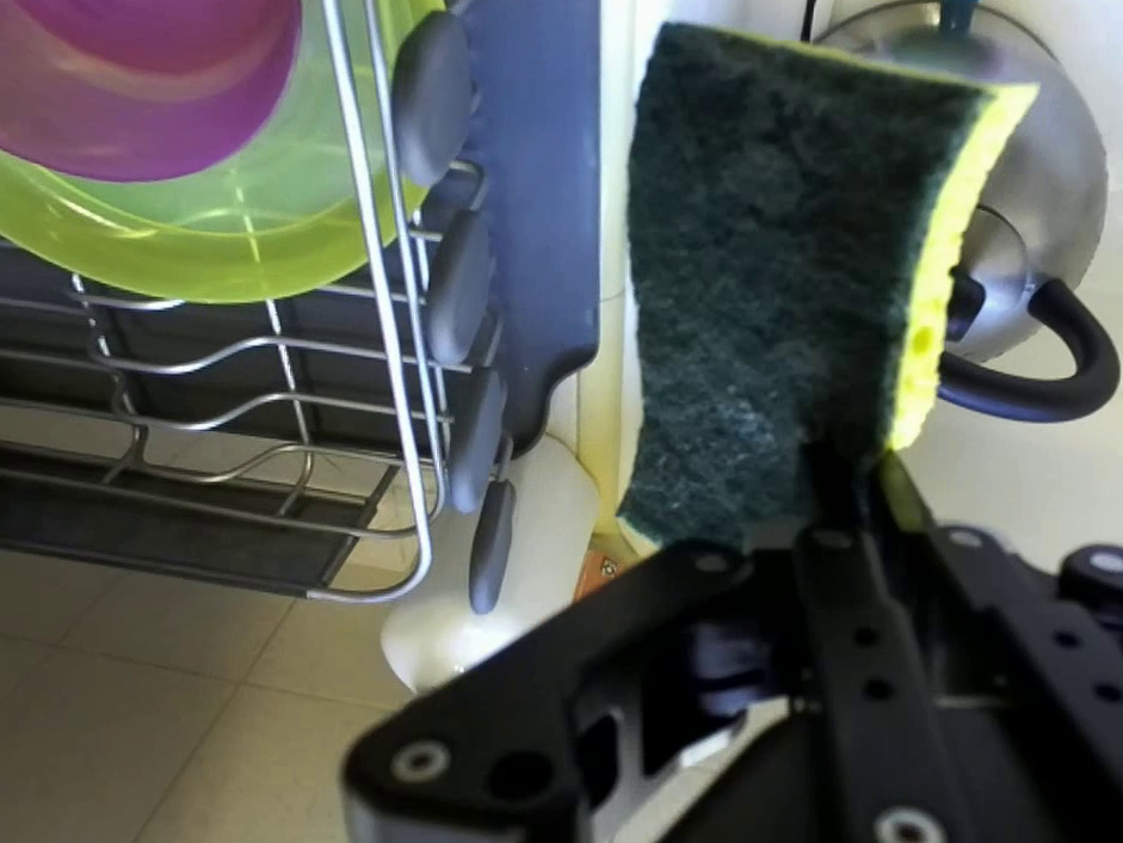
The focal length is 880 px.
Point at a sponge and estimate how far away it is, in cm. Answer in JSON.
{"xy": [814, 154], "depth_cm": 13.6}
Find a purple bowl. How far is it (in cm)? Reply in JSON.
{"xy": [113, 80], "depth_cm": 29.0}
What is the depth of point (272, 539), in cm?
40.5
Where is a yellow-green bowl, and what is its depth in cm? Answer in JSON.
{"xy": [235, 232], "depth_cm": 33.9}
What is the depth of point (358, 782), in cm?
8.0
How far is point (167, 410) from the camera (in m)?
0.425
